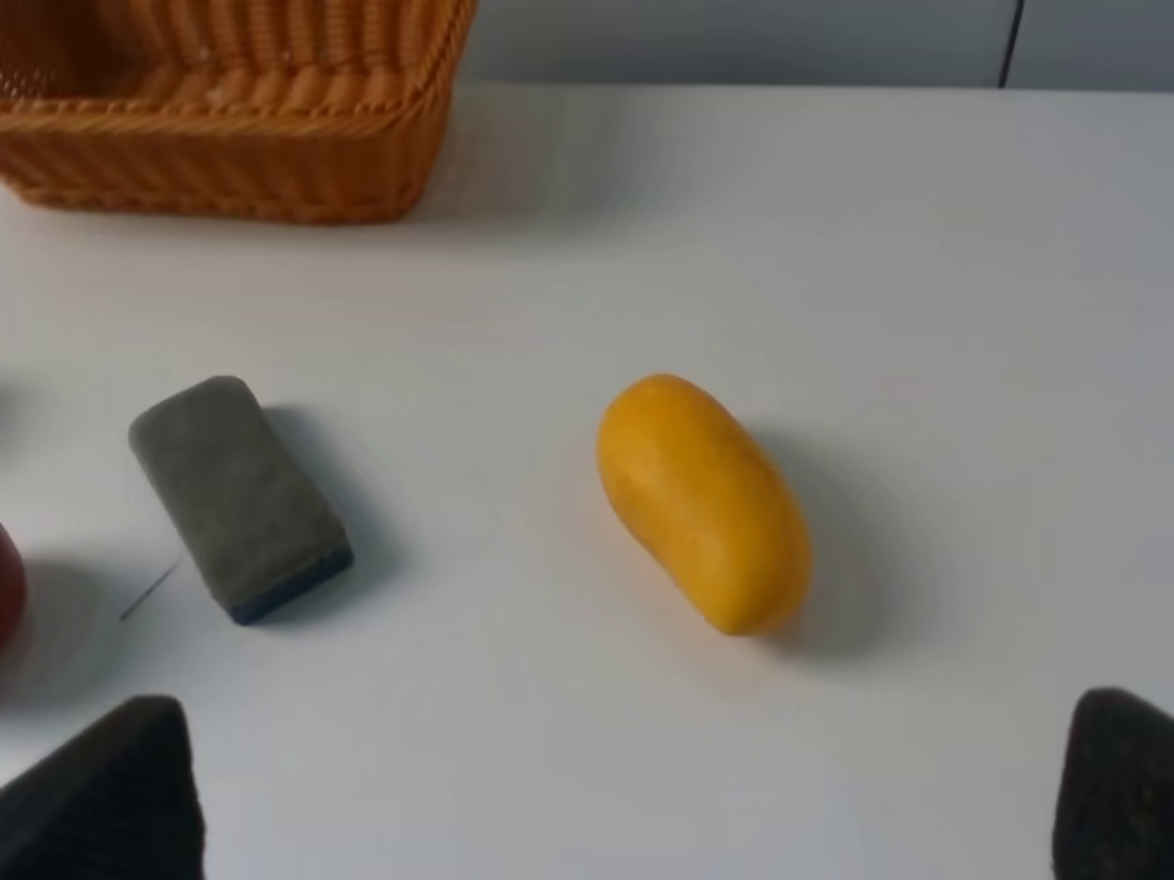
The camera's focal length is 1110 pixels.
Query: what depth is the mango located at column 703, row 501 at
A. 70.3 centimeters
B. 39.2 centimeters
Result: B.
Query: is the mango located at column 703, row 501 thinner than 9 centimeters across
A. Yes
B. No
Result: A.
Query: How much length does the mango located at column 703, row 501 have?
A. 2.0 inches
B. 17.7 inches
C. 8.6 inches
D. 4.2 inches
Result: D.
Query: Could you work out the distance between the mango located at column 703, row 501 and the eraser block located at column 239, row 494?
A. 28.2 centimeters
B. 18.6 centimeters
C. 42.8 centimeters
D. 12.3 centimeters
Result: B.
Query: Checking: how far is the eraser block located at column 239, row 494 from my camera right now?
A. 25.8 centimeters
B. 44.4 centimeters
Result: B.
